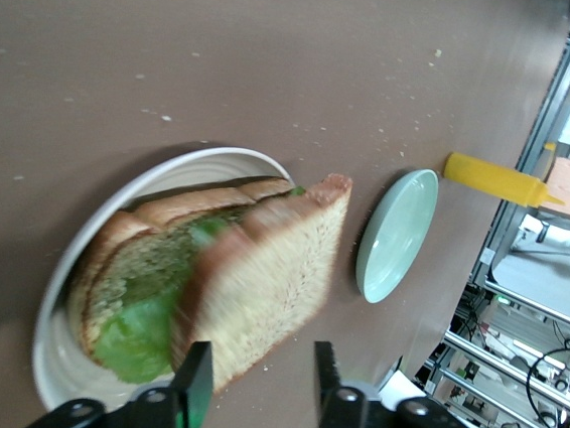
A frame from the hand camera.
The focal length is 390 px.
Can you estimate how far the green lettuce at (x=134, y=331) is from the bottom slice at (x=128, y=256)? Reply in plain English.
roughly 4.4 cm
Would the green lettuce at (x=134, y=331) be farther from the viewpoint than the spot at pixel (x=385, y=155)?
No.
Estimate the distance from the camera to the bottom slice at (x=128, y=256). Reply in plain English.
The camera is 19.1 cm from the bottom slice at (x=128, y=256).
